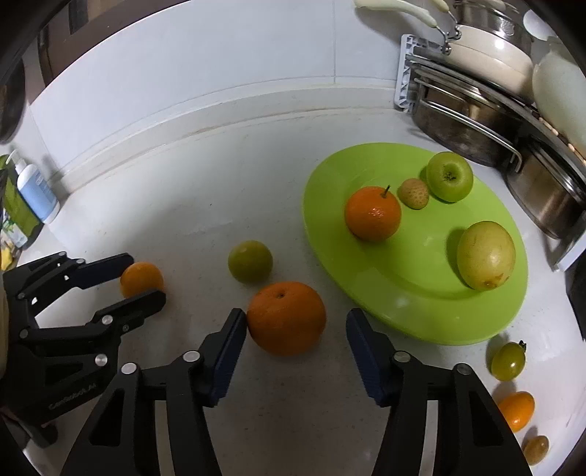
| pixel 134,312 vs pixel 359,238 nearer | Pixel 134,312 |
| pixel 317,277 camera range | 152 millimetres |
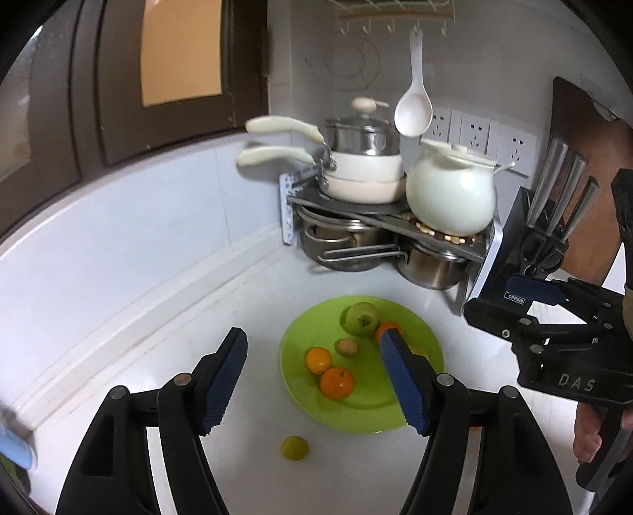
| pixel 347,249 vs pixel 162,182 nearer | Pixel 162,182 |
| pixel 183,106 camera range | 302 millimetres |
